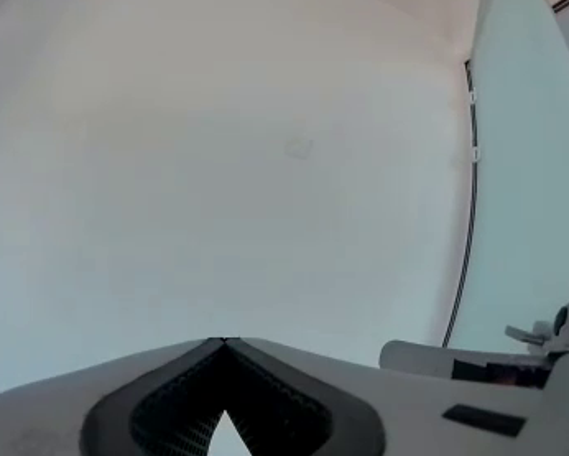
**Question:** Tell me which of the spot at pixel [334, 76] and the spot at pixel [232, 162] is more distant from the lens.
**Answer:** Measured from the camera, the farther of the spot at pixel [334, 76] and the spot at pixel [232, 162] is the spot at pixel [334, 76].

**Question:** Tell me which of the spot at pixel [426, 195] and the spot at pixel [83, 66] is more distant from the lens.
**Answer:** Measured from the camera, the farther of the spot at pixel [426, 195] and the spot at pixel [83, 66] is the spot at pixel [426, 195].

**Question:** Tell me which of the spot at pixel [152, 255] and the spot at pixel [314, 282] is more distant from the lens.
**Answer:** Measured from the camera, the farther of the spot at pixel [152, 255] and the spot at pixel [314, 282] is the spot at pixel [314, 282].

**Question:** What distance is the spot at pixel [254, 183] from the camera at?
**Answer:** In this image, the depth of the spot at pixel [254, 183] is roughly 86.4 cm.

**Question:** Estimate the distance that separates the spot at pixel [254, 183] and the spot at pixel [152, 255].
**Answer:** The segment joining the spot at pixel [254, 183] and the spot at pixel [152, 255] has a length of 43.8 cm.

